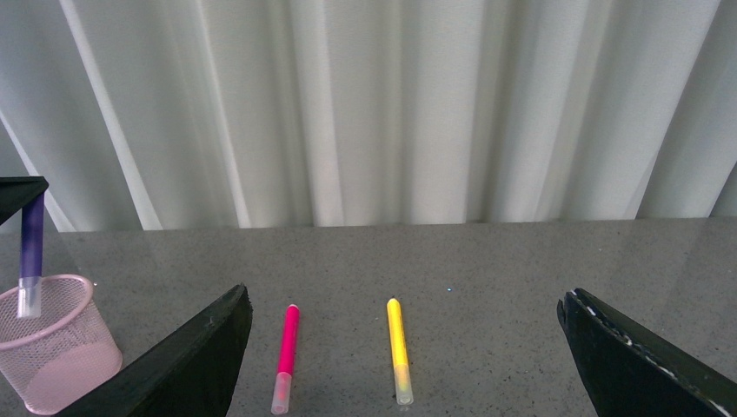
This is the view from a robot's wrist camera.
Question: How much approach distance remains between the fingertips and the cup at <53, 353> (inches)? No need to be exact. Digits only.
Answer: 9

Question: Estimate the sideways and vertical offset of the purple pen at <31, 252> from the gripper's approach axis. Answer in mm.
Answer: 219 to the left / 137 down

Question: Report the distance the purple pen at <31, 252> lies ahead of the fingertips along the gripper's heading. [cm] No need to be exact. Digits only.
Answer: 23

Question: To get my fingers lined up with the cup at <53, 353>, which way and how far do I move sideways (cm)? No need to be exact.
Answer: 23 to the left

